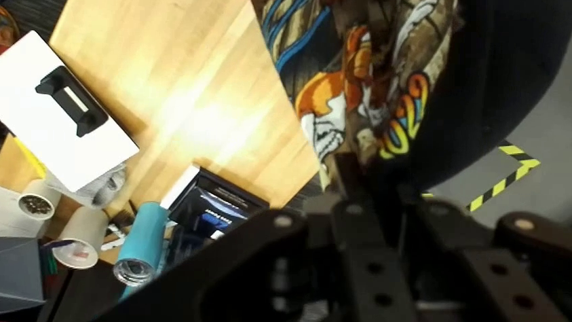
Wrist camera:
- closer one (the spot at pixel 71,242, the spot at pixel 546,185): the spot at pixel 71,242
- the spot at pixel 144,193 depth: 111.4 cm
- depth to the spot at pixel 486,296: 9.0 cm
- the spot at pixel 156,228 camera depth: 110.4 cm
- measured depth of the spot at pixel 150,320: 8.7 cm
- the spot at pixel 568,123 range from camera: 211.2 cm
